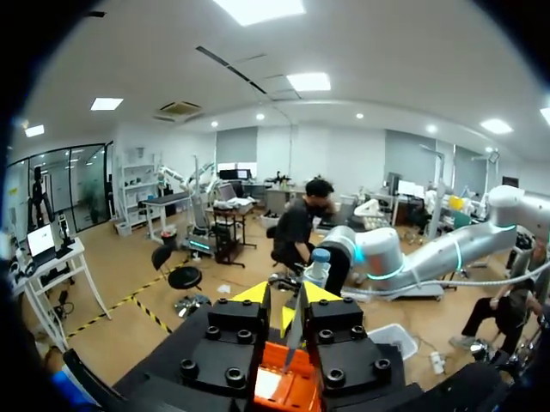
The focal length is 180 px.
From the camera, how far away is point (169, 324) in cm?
113.5

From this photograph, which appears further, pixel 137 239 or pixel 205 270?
pixel 137 239

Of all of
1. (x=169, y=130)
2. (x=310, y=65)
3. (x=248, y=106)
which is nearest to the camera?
(x=310, y=65)

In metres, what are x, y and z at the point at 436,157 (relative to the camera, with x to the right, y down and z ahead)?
(4.424, -1.668, 3.728)

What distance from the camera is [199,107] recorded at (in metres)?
3.100

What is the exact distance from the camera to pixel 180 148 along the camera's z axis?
4436 millimetres

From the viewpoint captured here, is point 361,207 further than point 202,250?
No

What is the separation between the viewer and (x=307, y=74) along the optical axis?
6.338ft

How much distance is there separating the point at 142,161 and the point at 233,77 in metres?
3.047

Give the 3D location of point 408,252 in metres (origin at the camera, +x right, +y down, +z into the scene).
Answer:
(2.188, 0.669, 2.614)

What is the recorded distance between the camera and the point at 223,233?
2520 mm

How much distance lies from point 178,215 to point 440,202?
5334 millimetres

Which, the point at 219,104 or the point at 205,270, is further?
the point at 219,104

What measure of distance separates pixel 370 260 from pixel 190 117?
4.778 m

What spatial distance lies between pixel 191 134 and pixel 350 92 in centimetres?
462.4

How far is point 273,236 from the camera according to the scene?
74.42 inches

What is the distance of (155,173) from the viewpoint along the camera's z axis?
3.750 metres

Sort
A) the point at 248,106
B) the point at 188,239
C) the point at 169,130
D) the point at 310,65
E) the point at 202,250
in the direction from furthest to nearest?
the point at 169,130
the point at 248,106
the point at 188,239
the point at 202,250
the point at 310,65

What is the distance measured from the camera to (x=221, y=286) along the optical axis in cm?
180.6

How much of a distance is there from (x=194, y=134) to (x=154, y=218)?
9.494 ft

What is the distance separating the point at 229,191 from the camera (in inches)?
95.69

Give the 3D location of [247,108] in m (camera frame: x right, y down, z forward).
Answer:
(-0.739, -2.190, 3.252)

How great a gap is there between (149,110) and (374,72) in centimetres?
406.3
